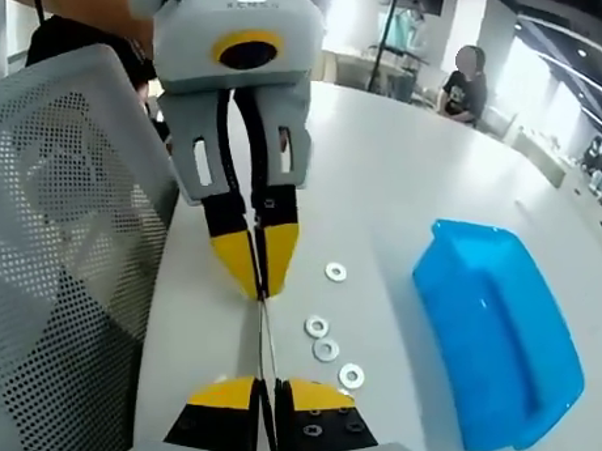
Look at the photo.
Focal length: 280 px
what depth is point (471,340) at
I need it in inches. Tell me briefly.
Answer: Point (471,340) is at a depth of 5.5 in.
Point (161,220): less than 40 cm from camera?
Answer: yes
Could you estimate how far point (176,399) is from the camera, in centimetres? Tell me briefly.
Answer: The range from the camera to point (176,399) is 11.1 cm.
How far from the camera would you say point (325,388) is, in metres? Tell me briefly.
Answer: Looking through the camera, point (325,388) is about 0.095 m away.
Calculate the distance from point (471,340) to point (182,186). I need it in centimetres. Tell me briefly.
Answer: The estimated distance from point (182,186) to point (471,340) is 19.3 cm.
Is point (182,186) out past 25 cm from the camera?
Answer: no
